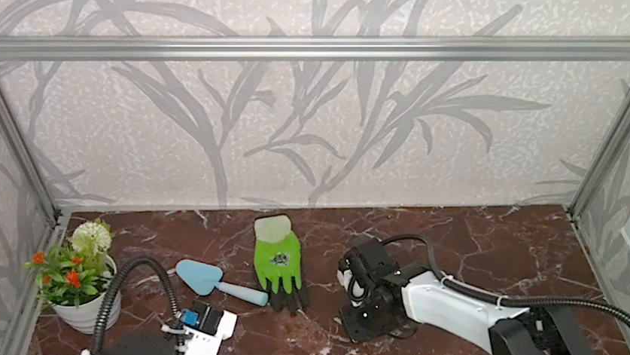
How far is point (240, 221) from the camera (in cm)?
121.4
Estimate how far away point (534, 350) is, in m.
0.567
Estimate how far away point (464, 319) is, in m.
0.654
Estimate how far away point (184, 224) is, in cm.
121.4
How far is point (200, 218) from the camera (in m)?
1.223
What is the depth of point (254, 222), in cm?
119.9
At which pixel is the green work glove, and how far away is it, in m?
(278, 251), 1.146 m
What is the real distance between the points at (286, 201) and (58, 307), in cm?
54.2
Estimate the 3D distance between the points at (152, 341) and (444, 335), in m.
0.658
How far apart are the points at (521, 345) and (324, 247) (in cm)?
63.3
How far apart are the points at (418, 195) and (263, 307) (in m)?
0.457
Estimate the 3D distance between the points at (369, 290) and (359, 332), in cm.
14.9
